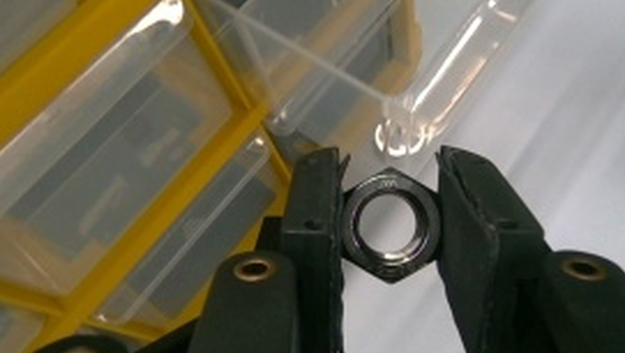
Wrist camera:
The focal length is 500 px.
Who's closer to the camera, point (363, 91) or point (171, 278)? Tell me briefly. Point (363, 91), it seems.
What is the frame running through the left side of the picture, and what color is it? It is the yellow frame of a storage unit with clear compartments.
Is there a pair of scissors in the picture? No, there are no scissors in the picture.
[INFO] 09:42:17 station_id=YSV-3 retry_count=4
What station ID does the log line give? YSV-3
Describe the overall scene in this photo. A black two-jawed gripper holds a dark, shiny metal nut near the middle of the view. Behind it are clear plastic drawers in a yellow frame, with one clear drawer sticking out over a pale surface.
What is the true 3D distance from the hex nut at (388, 227) to point (148, 280)? Tell me briefly. Roughly 15.6 centimeters in a straight line.
Guess how far the hex nut at (388, 227) is from the lens. Tell me briefly. Approximately 33.0 centimeters.
